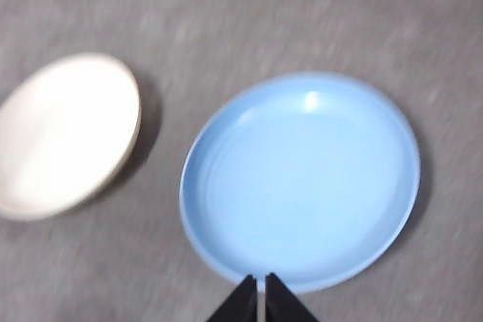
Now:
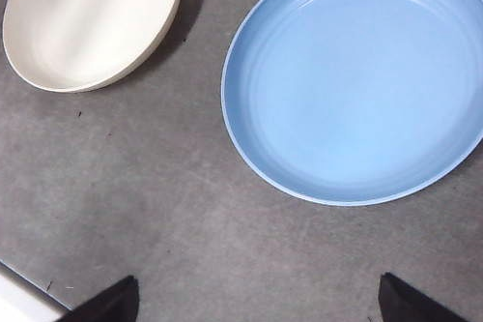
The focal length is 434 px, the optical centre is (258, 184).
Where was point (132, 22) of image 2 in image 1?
[99, 148]
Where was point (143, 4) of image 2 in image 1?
[108, 131]
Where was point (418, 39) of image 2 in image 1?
[346, 140]
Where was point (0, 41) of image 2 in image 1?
out of view
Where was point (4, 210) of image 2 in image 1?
out of view
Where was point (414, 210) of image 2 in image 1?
[365, 288]
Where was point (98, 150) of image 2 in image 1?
[68, 266]
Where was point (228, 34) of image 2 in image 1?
[185, 150]
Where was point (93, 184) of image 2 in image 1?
[63, 300]
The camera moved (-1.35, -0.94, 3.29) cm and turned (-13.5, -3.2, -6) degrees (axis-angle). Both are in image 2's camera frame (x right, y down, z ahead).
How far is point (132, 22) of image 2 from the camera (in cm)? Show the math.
Match in image 1: (99, 148)
Lens distortion: small
Without the rotation = (99, 148) rotated by (13.5, 3.2, 6) degrees = (129, 27)
Disparity in y = 27 − 22 = 5 px, too small to triangulate
Estimated depth ≈ 40.8 cm
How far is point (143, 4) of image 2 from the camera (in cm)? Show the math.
Match in image 1: (108, 131)
Lens distortion: small
Without the rotation = (108, 131) rotated by (13.5, 3.2, 6) degrees = (138, 9)
Disparity in x = 138 − 143 = -5 px, too small to triangulate
Estimated depth ≈ 41.0 cm
